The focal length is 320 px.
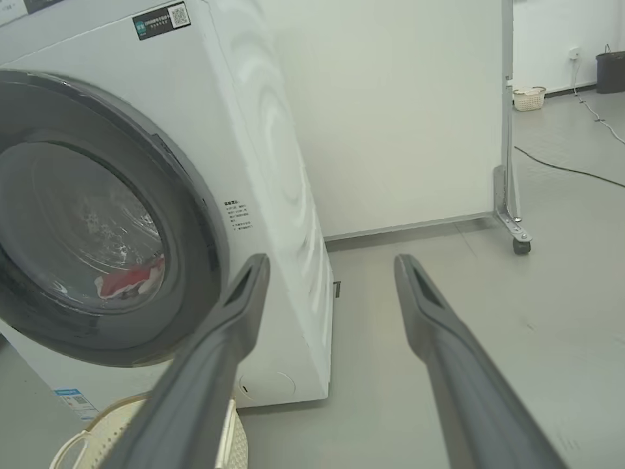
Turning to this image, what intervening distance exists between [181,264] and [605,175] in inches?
65.68

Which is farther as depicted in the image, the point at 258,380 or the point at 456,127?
the point at 456,127

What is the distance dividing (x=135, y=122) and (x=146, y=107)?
0.033 m

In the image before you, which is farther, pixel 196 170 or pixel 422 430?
pixel 422 430

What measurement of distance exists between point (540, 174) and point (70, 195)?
173.6cm

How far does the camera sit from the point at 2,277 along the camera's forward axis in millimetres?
538

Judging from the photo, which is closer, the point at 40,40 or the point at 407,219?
the point at 40,40

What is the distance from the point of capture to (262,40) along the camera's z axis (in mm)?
618

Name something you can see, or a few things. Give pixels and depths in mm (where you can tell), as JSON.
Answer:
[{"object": "dark bin", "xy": [612, 68], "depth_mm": 2321}, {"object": "cable", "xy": [616, 183]}]

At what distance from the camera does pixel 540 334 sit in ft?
2.303

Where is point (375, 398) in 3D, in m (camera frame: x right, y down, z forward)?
(0.133, 0.347, 0.655)

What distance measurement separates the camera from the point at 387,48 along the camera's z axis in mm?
895

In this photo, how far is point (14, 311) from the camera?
0.546 m

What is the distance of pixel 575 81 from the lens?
2.690m

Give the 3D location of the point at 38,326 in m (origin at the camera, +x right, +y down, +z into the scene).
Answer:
(-0.485, 0.162, 0.554)

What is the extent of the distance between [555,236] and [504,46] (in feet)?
1.965

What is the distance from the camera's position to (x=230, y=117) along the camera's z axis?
41.6 cm

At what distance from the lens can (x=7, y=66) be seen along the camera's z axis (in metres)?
0.393
